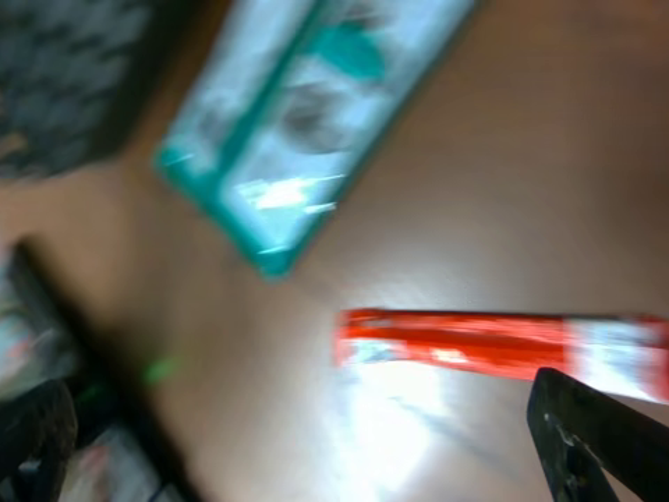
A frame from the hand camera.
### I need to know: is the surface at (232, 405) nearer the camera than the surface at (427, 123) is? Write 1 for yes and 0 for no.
0

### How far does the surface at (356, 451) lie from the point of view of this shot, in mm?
About 277 mm.

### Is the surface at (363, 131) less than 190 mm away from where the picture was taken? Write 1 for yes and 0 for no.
0

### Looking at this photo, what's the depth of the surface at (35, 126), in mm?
About 289 mm.

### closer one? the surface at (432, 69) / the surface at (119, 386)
The surface at (432, 69).

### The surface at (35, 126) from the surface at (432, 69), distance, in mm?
About 259 mm.

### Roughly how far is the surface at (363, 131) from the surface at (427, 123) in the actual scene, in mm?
About 34 mm.

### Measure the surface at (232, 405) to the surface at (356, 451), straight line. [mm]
About 101 mm.

